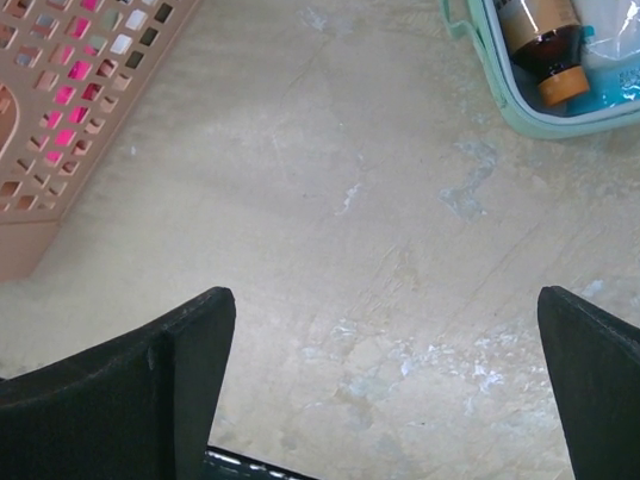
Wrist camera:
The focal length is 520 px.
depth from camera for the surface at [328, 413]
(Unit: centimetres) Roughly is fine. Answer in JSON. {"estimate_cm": 42}
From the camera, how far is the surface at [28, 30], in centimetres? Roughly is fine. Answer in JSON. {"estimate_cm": 32}
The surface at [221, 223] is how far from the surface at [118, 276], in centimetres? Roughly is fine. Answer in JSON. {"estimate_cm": 11}
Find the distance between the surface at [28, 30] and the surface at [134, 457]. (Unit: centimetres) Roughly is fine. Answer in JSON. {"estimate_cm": 31}
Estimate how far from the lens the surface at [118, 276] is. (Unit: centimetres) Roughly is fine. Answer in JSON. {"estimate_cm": 46}
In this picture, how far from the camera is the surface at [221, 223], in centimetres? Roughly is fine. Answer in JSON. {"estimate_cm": 43}
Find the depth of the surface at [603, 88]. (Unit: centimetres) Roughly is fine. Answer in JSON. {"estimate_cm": 31}
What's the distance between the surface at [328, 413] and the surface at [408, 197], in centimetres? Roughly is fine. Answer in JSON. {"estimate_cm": 18}
